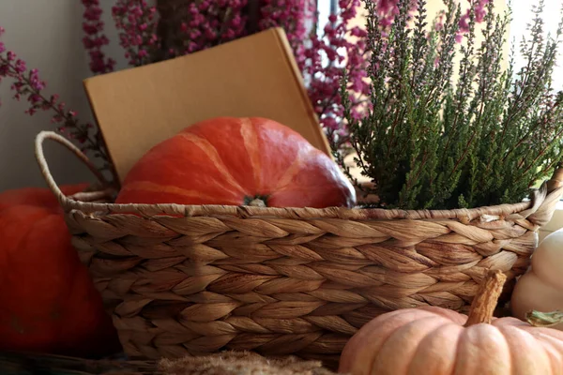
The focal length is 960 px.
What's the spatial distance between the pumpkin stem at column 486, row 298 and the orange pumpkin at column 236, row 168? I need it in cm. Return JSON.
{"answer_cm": 21.4}
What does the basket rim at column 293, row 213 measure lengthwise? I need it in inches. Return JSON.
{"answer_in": 13.4}
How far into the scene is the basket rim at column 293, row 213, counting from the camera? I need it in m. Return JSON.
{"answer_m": 0.643}
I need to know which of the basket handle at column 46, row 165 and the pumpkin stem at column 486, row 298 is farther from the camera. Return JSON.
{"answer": "basket handle"}
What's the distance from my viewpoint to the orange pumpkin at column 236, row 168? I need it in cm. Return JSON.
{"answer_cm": 72.6}
